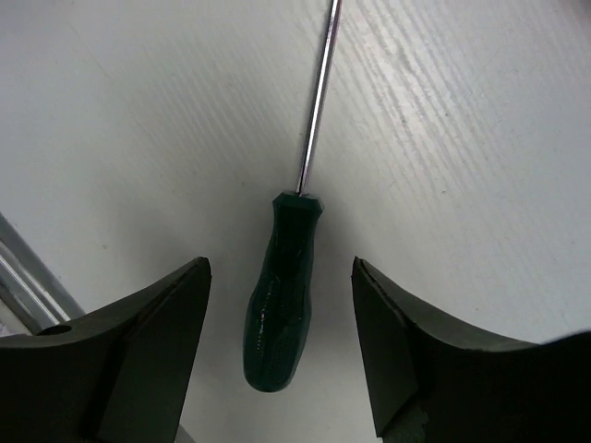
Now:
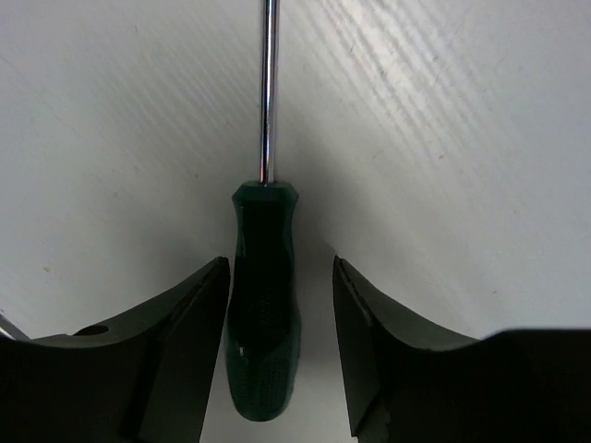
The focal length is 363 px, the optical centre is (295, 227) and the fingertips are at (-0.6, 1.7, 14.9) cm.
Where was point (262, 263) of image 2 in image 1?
[290, 259]
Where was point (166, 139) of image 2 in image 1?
[223, 151]
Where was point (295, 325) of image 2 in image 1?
[307, 313]
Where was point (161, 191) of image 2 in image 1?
[211, 193]
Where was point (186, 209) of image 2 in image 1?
[230, 209]
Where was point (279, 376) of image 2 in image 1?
[288, 353]
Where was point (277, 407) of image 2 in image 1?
[283, 380]
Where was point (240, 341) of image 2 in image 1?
[260, 320]
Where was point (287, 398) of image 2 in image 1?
[292, 373]
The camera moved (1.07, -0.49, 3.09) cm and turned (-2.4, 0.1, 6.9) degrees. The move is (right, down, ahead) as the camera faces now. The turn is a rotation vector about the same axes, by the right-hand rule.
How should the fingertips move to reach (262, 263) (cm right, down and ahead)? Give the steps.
Same point in image 1: (290, 259)
Lens distortion: small
Without the rotation = (290, 259) rotated by (2.4, -0.1, -6.9) degrees = (292, 244)
Shift in x = 292 - 262 = 30 px
Pixels from centre = 292 - 295 = -3 px
Depth = (focal length * move right - pixels from centre * move ahead) / shift = (363 * 1.07 - (-3) * 3.09) / 30 = (388.41 - (-9.27)) / 30 = 397.68 / 30 = 13.3 cm
Right of the camera = (x - centre x) * depth / focal length = (262 - 295) * 13.3 / 363 = -1.2 cm
Down from the camera = (y - centre y) * depth / focal length = (263 - 227) * 13.3 / 363 = 1.3 cm
Offset = (right, down, depth) - fingertips = (-1.2, 1.3, 13.3) - (-0.6, 1.7, 14.9) = (-0.6, -0.4, -1.6) cm
Would closing now pinch that exact spot? maybe
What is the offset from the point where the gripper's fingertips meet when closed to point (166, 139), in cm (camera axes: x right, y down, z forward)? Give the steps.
Same point in image 1: (223, 151)
Lens distortion: small
Without the rotation = (223, 151) rotated by (2.4, -0.1, -6.9) degrees = (212, 144)
Shift in x = 212 - 166 = 46 px
Pixels from centre = 212 - 295 = -83 px
Depth = (focal length * move right - pixels from centre * move ahead) / shift = (363 * 1.07 - (-83) * 3.09) / 46 = (388.41 - (-256.47)) / 46 = 644.88 / 46 = 14.0 cm
Right of the camera = (x - centre x) * depth / focal length = (166 - 295) * 14.0 / 363 = -5.0 cm
Down from the camera = (y - centre y) * depth / focal length = (139 - 227) * 14.0 / 363 = -3.4 cm
Offset = (right, down, depth) - fingertips = (-5.0, -3.4, 14.0) - (-0.6, 1.7, 14.9) = (-4.4, -5.1, -0.9) cm
Would closing now pinch that exact spot? no
